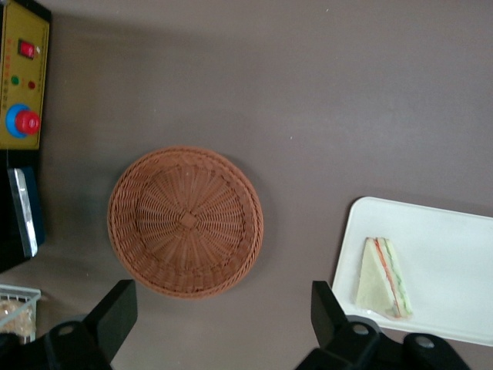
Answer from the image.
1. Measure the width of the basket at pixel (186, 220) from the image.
29 centimeters
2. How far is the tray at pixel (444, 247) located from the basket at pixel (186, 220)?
52 centimeters
